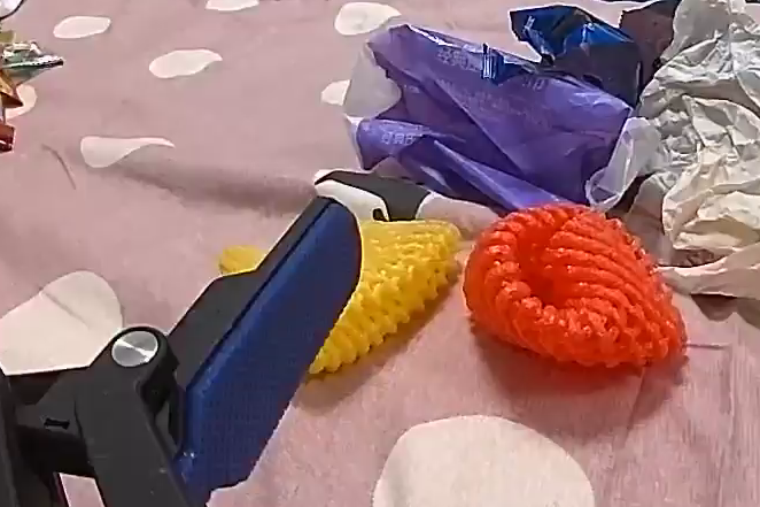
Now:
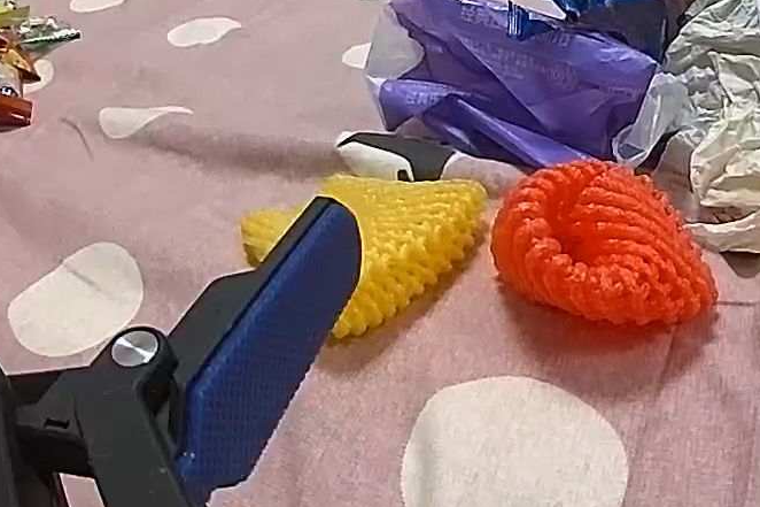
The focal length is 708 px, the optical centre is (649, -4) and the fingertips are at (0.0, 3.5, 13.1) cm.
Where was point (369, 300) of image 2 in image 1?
[344, 338]
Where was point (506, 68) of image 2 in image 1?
[482, 110]
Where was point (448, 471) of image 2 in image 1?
out of view
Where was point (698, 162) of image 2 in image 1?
[670, 206]
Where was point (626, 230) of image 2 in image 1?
[595, 274]
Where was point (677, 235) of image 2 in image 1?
[647, 279]
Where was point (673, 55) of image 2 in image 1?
[647, 99]
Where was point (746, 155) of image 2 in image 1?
[718, 200]
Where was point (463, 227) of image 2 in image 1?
[437, 267]
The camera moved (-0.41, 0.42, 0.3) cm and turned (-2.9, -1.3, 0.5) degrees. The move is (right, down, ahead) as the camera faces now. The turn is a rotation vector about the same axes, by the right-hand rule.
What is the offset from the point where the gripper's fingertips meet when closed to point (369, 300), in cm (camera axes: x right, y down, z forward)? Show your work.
In image 1: (344, 338)
Lens distortion: too large to triangulate
Estimated depth ≈ 20.6 cm
Right of the camera ≈ -9.3 cm
Down from the camera ≈ 10.1 cm
Offset = (right, down, depth) − fingertips = (-9.3, 10.1, 20.6) − (0.0, 3.5, 13.1) = (-9.3, 6.6, 7.5) cm
Would the fingertips close on that exact spot? no
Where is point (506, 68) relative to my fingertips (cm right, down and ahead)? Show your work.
In image 1: (482, 110)
Lens distortion: small
Without the rotation = (482, 110) rotated by (2.9, 1.3, -0.5) degrees = (501, 74)
Parallax in y = 74 − 68 = 6 px, too small to triangulate
Estimated depth ≈ 33.2 cm
Right of the camera = (x − centre x) × depth / focal length = (506 − 649) × 33.2 / 708 = -6.7 cm
Down from the camera = (y − centre y) × depth / focal length = (68 − (-4)) × 33.2 / 708 = 3.4 cm
Offset = (right, down, depth) − fingertips = (-6.7, 3.4, 33.2) − (0.0, 3.5, 13.1) = (-6.7, -0.1, 20.1) cm
Would the fingertips close on that exact spot? no
